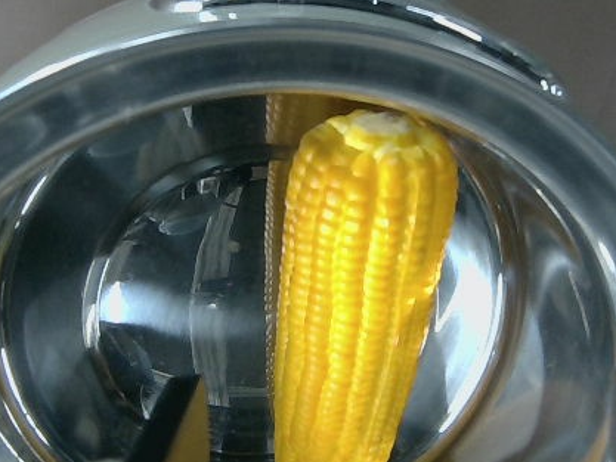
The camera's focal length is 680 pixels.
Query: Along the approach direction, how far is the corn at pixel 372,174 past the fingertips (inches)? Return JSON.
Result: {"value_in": 1.1}
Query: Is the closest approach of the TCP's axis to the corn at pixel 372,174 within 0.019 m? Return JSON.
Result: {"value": false}
